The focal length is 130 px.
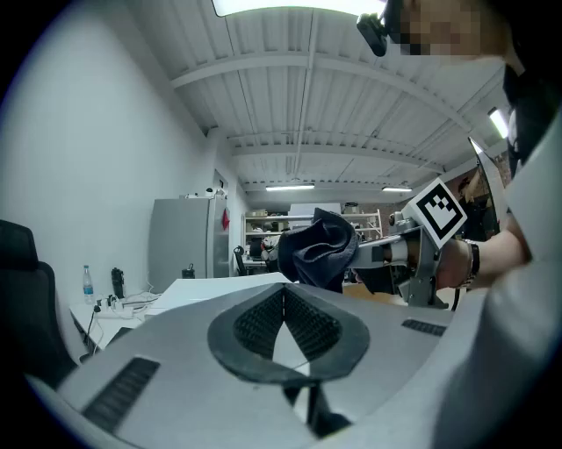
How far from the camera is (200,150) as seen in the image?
1557 mm

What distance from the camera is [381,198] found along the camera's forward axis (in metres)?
3.856

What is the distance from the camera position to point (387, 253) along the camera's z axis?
5.37 inches

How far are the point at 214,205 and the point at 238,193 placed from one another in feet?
8.221

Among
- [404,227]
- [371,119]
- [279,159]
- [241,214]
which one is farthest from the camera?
[241,214]

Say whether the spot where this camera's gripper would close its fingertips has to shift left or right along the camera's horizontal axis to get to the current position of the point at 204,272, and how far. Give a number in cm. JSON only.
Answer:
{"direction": "left", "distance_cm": 54.1}

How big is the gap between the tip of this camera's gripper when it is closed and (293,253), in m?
0.055

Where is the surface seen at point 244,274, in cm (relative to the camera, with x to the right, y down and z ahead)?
(-65.1, 97.1, 218.4)

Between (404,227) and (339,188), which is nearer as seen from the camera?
(404,227)

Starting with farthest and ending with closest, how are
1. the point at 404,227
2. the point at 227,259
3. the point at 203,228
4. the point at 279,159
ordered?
the point at 279,159 > the point at 227,259 > the point at 203,228 > the point at 404,227

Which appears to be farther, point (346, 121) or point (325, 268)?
point (346, 121)

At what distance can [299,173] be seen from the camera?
10.830 feet

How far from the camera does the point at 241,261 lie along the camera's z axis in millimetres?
2174

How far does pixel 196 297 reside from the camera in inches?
11.26

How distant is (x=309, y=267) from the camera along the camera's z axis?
0.147 metres

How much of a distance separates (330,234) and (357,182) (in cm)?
433.7

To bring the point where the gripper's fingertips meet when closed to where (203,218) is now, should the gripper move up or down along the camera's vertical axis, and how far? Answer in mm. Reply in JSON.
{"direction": "up", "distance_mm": 61}

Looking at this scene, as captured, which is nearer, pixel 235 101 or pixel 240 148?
pixel 235 101

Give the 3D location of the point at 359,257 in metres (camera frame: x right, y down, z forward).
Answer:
(0.099, 0.048, 0.151)

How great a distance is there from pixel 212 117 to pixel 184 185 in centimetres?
113.0

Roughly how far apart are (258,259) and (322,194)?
2.674m

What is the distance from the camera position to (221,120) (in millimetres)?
1611

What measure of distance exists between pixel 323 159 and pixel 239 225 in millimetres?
2523

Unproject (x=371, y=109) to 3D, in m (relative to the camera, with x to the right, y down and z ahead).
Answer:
(1.283, -1.580, 1.332)

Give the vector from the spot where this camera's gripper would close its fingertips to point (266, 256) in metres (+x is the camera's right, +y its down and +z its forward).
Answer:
(-0.196, 0.404, 1.497)

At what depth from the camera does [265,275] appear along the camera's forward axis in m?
0.561

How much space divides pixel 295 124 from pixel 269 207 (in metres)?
2.793
